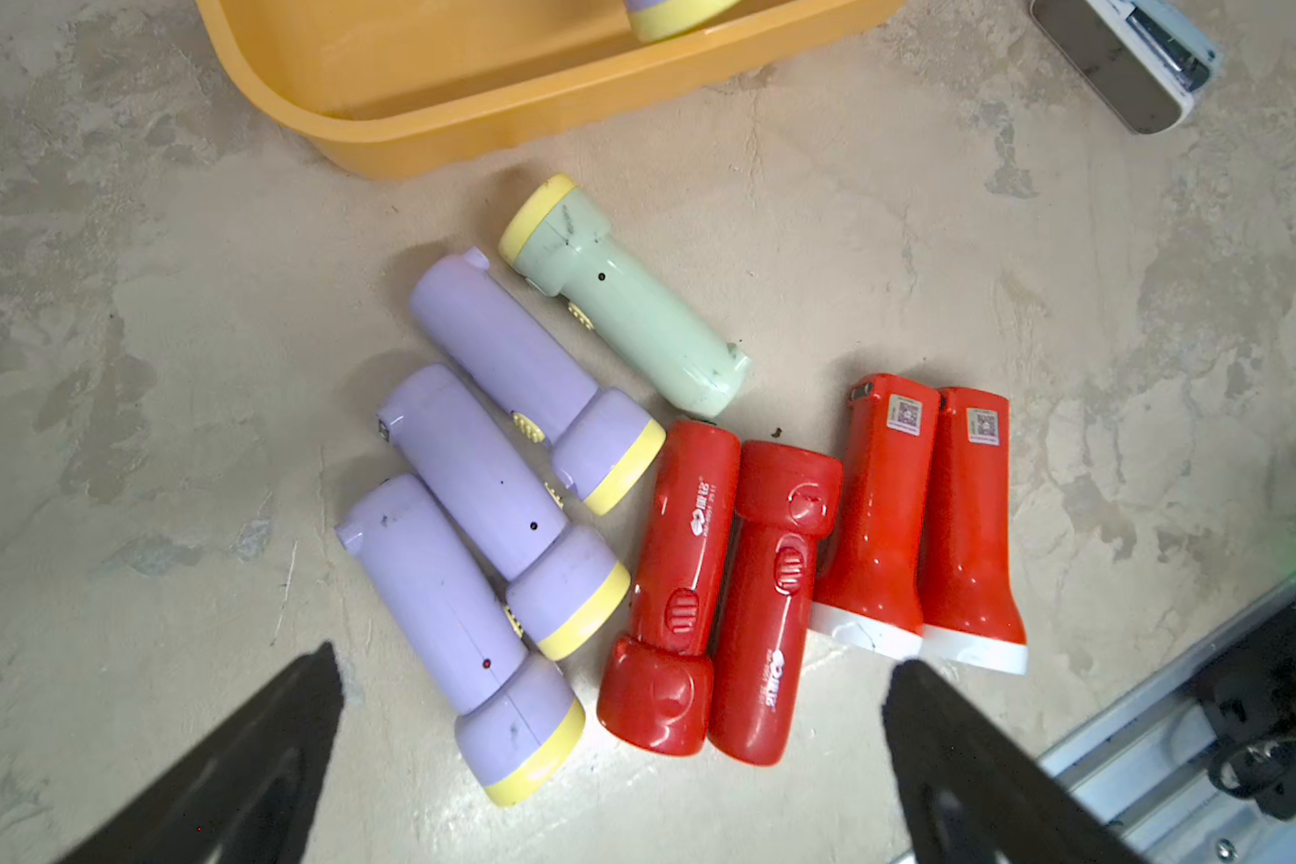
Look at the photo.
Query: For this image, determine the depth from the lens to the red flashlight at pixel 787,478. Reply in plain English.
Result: Close to 246 mm.
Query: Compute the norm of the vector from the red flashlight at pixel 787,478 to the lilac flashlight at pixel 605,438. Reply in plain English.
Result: approx 78 mm
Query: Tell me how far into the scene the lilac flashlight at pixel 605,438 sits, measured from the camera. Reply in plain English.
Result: That's 237 mm.
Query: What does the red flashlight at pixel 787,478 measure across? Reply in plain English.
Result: Best guess: 34 mm.
